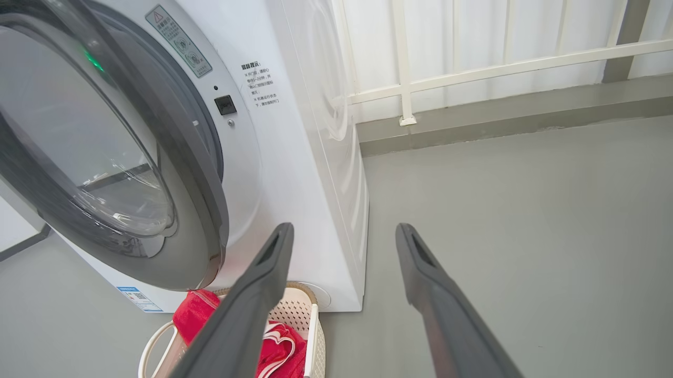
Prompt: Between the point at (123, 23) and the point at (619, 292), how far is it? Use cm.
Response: Somewhere around 89.2 cm.

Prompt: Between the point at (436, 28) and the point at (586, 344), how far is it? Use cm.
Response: Somewhere around 117.0 cm.

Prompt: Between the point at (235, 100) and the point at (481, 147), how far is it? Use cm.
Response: Somewhere around 103.5 cm.

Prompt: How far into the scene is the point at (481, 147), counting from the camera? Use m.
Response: The camera is 1.048 m from the point at (481, 147).

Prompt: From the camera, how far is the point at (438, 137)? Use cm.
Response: The depth is 114.6 cm.

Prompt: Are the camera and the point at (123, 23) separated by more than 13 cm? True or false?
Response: true

